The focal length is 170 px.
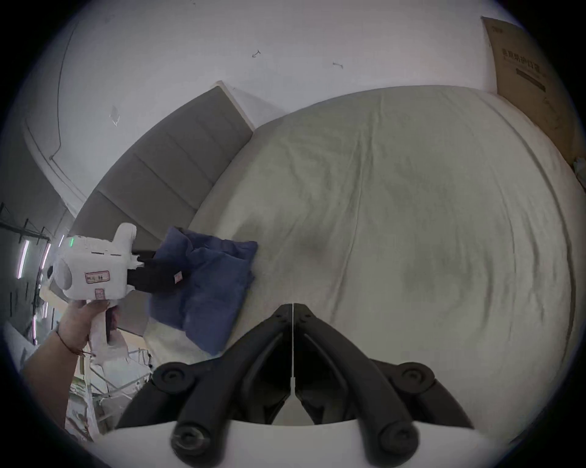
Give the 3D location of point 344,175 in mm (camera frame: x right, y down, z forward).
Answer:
(101, -114, 317)

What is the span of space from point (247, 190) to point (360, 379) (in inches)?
18.74

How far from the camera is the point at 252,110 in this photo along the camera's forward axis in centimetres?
81.2

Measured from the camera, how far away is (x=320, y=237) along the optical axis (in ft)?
0.874

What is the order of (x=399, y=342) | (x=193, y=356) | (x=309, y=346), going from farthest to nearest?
(x=193, y=356)
(x=399, y=342)
(x=309, y=346)

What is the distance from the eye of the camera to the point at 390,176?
267 millimetres

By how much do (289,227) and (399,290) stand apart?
0.205 meters

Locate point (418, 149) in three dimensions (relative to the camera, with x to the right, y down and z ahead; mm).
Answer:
(259, -174, 266)

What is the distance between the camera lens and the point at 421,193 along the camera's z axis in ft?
0.721

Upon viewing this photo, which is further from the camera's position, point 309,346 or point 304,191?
point 304,191

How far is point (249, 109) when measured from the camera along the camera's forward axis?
0.809m

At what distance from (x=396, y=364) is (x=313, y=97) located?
101.1 centimetres

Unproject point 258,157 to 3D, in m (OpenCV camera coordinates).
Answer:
(-0.121, -0.277, 0.572)

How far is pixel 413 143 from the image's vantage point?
0.923 feet

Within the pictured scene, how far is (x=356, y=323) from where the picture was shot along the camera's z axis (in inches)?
6.92

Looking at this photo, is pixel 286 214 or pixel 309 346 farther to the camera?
pixel 286 214

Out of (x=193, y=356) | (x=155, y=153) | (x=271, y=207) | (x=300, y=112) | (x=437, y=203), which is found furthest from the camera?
(x=300, y=112)

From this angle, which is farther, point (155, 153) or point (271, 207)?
point (155, 153)

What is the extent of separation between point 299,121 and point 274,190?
0.444 meters

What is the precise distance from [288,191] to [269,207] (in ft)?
0.178

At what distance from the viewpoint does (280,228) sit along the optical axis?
31.7cm

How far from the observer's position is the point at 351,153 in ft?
1.144

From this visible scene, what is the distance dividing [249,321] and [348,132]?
499 millimetres
